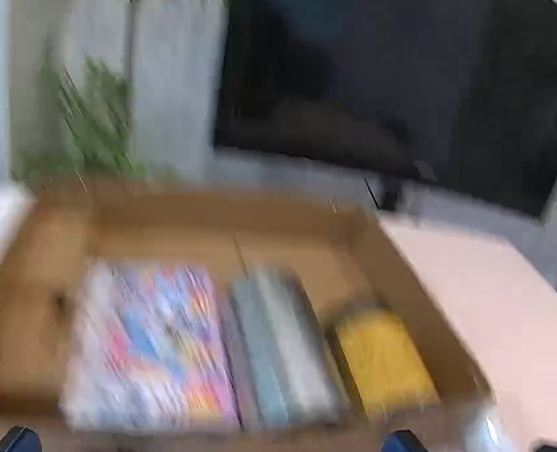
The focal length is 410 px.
Q: So how far away from us is the point at column 345, row 167 in this picture? Answer in inches. No need to be exact. Leave out the unit.
A: 39
Q: Who's closer to the camera, the dark screen at column 391, row 52 or the colourful flat pack at column 154, row 349?
A: colourful flat pack
Q: Could you estimate how far the silver can at column 283, row 349 is from the camera? Answer in inches. No need to be exact. Leave out the unit.
A: 12
Q: In terms of depth, which comes first from the camera: the point at column 234, row 64 or the shallow cardboard box at column 23, row 315?
A: shallow cardboard box at column 23, row 315
Q: Find the depth of the yellow-labelled jar at column 381, row 364. Answer in inches. No need to be exact. Leave out the unit.
A: 12
Q: Going by depth from the camera, is the point at column 151, row 32 the nearer one relative to the point at column 11, row 175?
A: no
Q: Which of these two is further from the camera: the point at column 183, row 419, the point at column 310, row 241?
A: point at column 310, row 241
Q: Work out how far the point at column 383, row 80 is from the colourful flat pack at column 154, row 349. Answer in inches. No need to be exact. Leave out the unit.
A: 32
